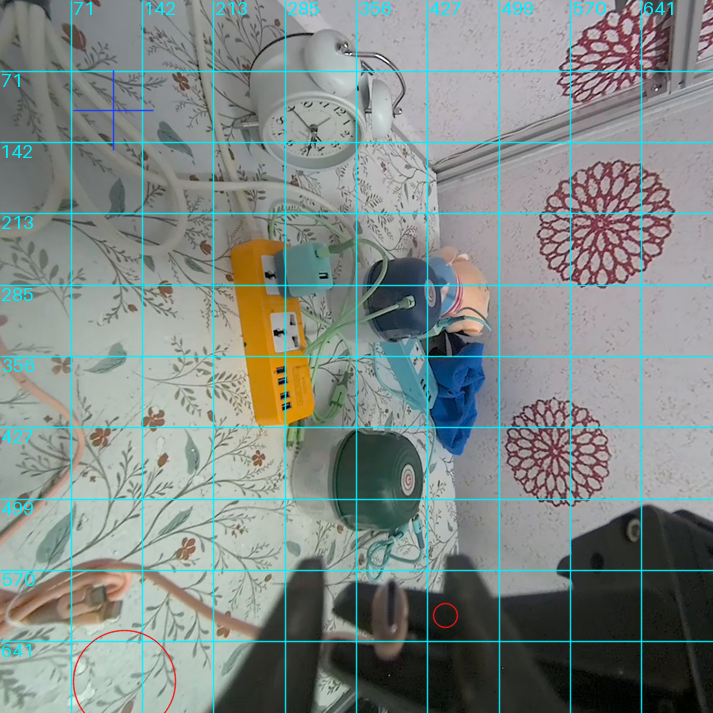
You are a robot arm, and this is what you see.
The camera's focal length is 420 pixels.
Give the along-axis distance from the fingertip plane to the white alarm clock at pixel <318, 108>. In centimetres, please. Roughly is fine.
34 cm.
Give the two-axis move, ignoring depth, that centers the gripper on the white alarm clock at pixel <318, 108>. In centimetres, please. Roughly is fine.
Left: 6 cm, then up: 9 cm.
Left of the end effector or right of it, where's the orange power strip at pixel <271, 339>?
Left.
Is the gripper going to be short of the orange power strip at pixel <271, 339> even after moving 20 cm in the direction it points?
Yep.
